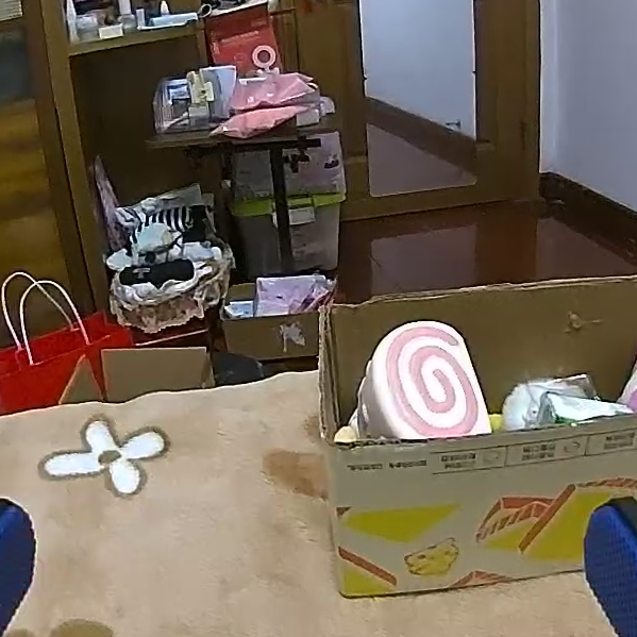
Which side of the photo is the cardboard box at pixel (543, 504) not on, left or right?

Left.

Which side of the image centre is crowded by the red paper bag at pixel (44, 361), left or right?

Left.

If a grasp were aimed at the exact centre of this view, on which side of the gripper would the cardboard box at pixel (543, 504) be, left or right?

Right.

